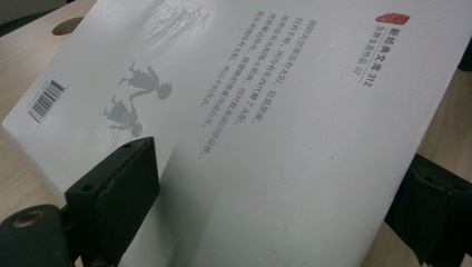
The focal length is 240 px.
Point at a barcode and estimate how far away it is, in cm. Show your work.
Position in the image: (55, 89)
Edges: (33, 118), (58, 83)
Span in the image = √((58 - 33)² + (118 - 83)²) = 43 px
Real span ≈ 2.8 cm
Depth = focal length · real span / span in the image = 240 · 2.8 / 43 = 15.6 cm
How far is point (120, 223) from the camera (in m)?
0.068
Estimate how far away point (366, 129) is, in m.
0.074
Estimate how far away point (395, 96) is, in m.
0.074
